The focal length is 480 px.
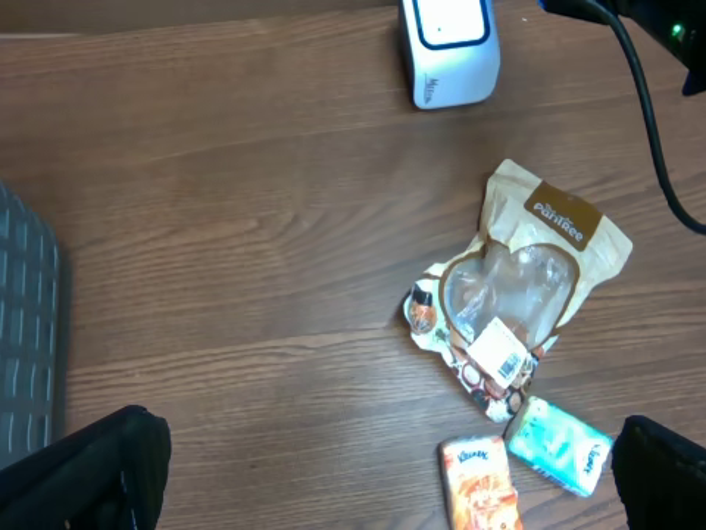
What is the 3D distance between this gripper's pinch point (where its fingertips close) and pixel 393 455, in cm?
33.7

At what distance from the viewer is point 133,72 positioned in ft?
1.767

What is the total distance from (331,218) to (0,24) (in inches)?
18.01

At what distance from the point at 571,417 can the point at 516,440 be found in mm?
51

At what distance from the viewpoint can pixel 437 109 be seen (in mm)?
514

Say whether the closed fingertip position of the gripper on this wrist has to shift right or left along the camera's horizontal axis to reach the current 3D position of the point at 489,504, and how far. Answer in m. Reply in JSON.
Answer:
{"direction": "right", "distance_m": 0.101}

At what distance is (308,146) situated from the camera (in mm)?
504

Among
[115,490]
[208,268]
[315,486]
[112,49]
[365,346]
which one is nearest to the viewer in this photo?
[115,490]

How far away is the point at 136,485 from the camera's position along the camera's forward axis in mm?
91

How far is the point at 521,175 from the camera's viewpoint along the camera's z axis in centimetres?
47.4

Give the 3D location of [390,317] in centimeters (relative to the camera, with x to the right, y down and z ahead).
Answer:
(3.6, 4.8, 44.3)

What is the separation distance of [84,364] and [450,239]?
353 mm

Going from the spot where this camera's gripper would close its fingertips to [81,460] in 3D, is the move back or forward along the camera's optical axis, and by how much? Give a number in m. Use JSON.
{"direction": "back", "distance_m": 0.019}

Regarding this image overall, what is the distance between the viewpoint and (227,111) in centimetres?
52.0

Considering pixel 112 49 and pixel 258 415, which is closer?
pixel 258 415

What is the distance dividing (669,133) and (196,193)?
0.509 m

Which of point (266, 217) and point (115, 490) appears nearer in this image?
point (115, 490)

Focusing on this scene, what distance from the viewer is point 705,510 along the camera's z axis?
0.219 feet

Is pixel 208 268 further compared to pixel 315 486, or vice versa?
pixel 208 268

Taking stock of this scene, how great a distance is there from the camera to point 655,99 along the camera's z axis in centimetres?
51.2

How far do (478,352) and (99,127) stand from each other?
447 mm

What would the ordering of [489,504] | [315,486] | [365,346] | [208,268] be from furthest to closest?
[208,268]
[365,346]
[315,486]
[489,504]

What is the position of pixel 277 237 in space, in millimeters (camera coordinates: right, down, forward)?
(-72, -26, 472)

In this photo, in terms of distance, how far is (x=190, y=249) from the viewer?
47.0 centimetres

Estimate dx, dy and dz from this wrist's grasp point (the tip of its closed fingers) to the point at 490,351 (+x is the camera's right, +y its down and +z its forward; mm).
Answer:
(111, 39, 303)

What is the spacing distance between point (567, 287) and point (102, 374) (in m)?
0.423

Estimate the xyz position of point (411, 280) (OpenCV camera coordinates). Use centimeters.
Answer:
(5.6, 1.5, 45.4)
